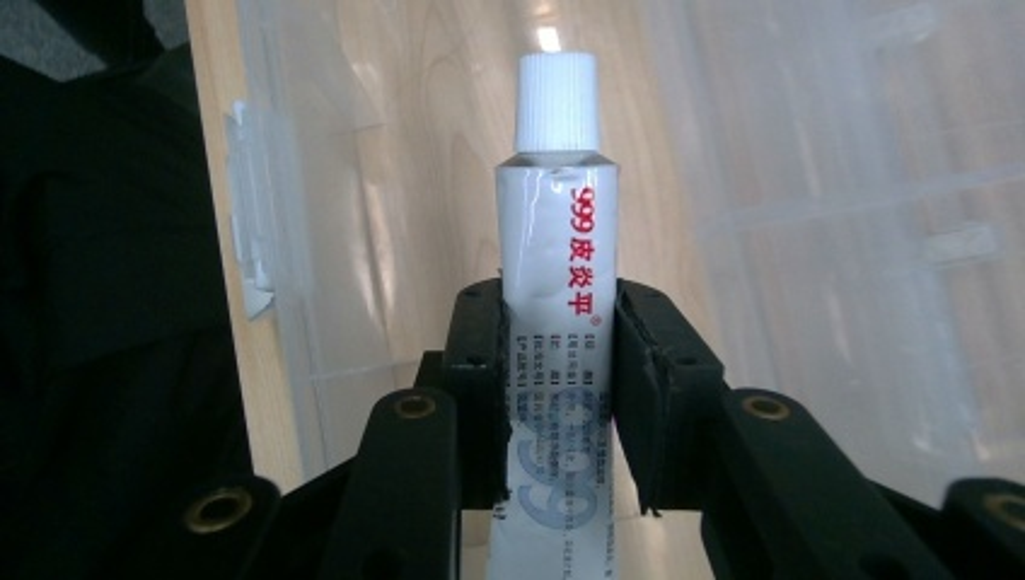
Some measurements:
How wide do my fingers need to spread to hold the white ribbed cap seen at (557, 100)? The width across the white ribbed cap seen at (557, 100) works out to 0.6 in.
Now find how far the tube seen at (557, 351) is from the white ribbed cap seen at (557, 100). The white ribbed cap seen at (557, 100) and the tube seen at (557, 351) sit about 1.7 in from each other.
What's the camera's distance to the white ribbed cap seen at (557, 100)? As far as I can tell, the white ribbed cap seen at (557, 100) is 3.6 in from the camera.
